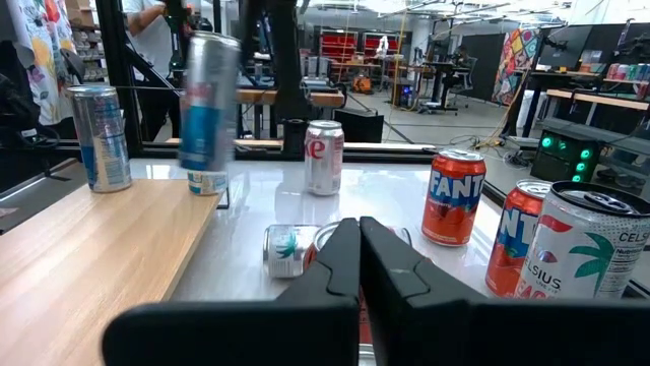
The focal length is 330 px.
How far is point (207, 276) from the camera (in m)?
0.35
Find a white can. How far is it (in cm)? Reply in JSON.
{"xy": [592, 233], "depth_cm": 19.8}
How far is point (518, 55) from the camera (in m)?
3.81
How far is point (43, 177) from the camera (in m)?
0.61
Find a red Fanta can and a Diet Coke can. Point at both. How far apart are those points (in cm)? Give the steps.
Red Fanta can: at (457, 178), depth ≈ 40.8 cm
Diet Coke can: at (323, 138), depth ≈ 53.8 cm
Offset in the image plane ≈ 17.8 cm
Depth offset = 53.8 − 40.8 = 13.0 cm
Distance = √(offset in the image plane² + depth offset²) = √(17.8² + 13.0²) = 22.0 cm
